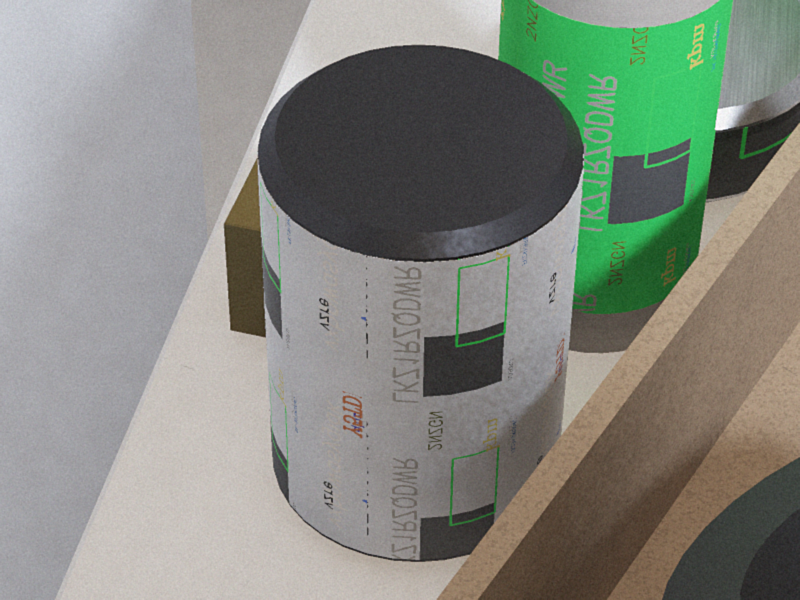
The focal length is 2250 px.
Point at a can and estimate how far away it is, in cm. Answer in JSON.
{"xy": [416, 293], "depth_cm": 49.1}
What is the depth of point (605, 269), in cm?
59.1
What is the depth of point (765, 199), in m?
0.545
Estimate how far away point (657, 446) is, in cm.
53.5
